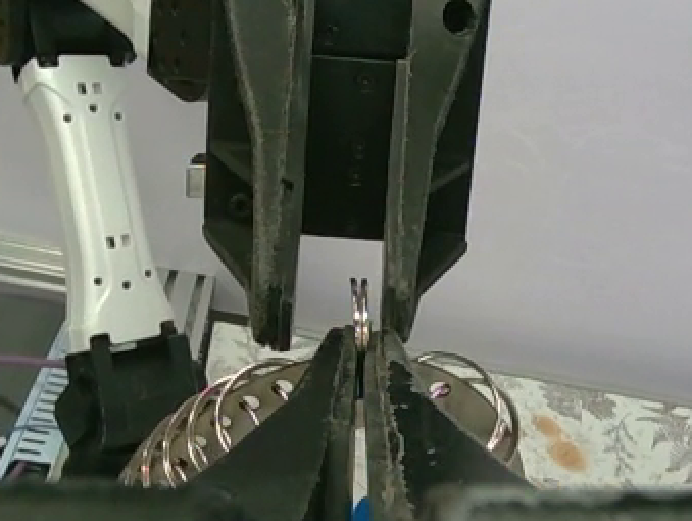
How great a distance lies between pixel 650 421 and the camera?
856 millimetres

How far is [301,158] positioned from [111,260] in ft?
1.266

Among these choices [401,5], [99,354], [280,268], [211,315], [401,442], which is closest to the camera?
[401,442]

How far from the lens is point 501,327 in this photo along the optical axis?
919 mm

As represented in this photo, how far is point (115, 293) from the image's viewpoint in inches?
20.52

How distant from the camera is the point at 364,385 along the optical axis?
0.120m

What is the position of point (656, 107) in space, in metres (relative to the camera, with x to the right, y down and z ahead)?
(0.308, -0.152, 0.780)

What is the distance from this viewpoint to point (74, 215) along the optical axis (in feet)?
1.706

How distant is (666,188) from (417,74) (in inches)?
28.53

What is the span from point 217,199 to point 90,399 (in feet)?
1.124

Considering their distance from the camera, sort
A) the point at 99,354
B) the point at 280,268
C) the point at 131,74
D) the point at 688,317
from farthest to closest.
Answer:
the point at 688,317, the point at 131,74, the point at 99,354, the point at 280,268

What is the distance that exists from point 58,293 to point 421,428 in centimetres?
77.4

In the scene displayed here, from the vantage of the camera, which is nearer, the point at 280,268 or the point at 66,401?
the point at 280,268

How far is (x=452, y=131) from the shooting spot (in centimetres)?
20.8

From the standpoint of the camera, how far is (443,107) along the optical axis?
17.5cm

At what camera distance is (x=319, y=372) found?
11.9cm

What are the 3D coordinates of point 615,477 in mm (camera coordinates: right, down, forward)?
(260, 209, 765)

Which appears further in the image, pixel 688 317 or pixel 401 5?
pixel 688 317

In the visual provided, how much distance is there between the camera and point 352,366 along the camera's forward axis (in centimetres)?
12.4

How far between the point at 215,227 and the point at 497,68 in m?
0.599

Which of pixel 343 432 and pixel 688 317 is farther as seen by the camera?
pixel 688 317

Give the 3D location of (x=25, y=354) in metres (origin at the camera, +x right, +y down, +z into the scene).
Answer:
(-0.294, 0.086, 0.741)

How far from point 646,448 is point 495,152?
0.341m
